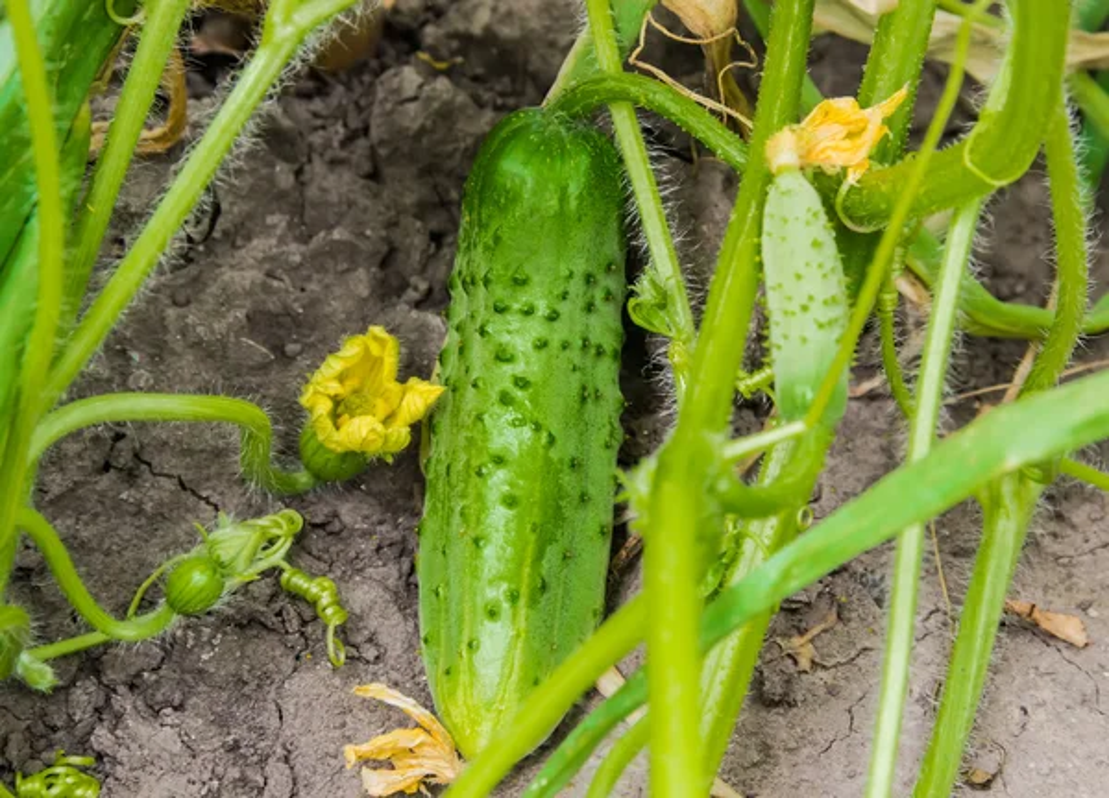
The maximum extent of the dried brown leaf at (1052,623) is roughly 2 centimeters.
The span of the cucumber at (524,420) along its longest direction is 13 centimeters.
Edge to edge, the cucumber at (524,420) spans 4 centimeters.
